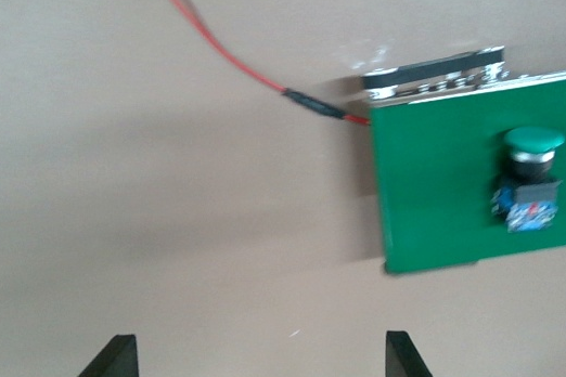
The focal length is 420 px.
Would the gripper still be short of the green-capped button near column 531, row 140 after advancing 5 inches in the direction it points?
Yes
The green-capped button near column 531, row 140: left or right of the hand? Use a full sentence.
The green-capped button near column 531, row 140 lies to the gripper's right.
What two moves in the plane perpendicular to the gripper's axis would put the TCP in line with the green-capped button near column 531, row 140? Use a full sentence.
It's 7.7 inches right and 3.2 inches up.
